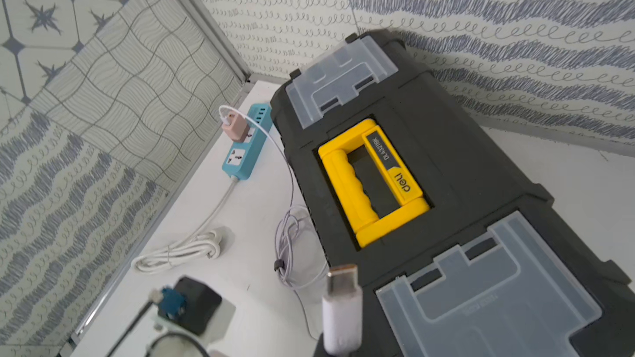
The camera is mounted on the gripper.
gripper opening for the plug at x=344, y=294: 1.1 centimeters
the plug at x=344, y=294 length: 2.3 centimeters
